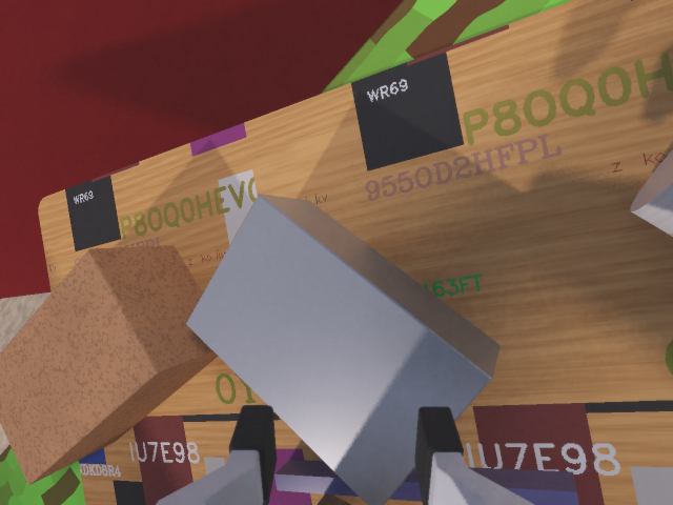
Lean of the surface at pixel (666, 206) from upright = 29 degrees
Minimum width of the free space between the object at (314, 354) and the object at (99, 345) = 2cm
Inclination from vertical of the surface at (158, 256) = 0 degrees
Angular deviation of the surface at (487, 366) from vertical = 0 degrees
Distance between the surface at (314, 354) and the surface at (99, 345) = 14cm
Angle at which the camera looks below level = 66 degrees
